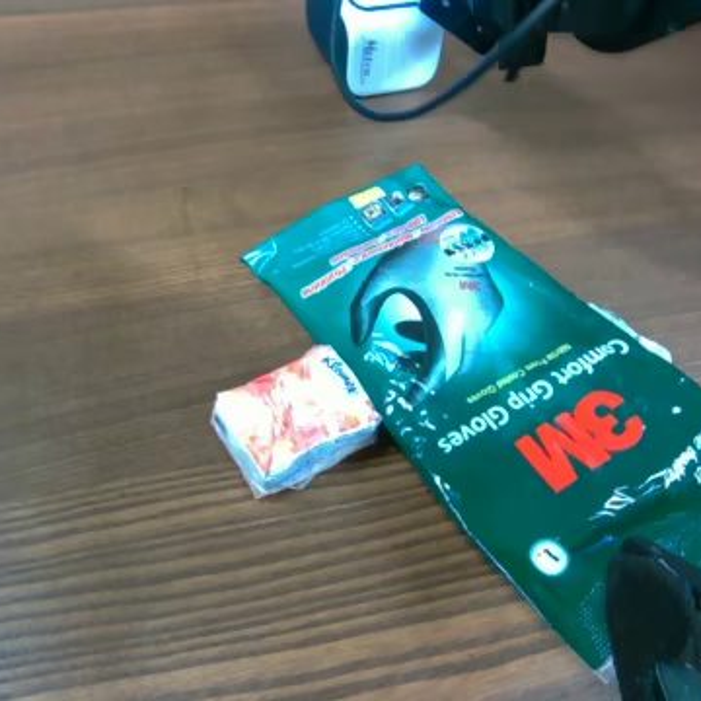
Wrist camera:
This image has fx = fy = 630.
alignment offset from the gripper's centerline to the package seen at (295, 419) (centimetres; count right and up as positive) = (0.6, -9.2)
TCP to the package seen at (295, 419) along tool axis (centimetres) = 19.0
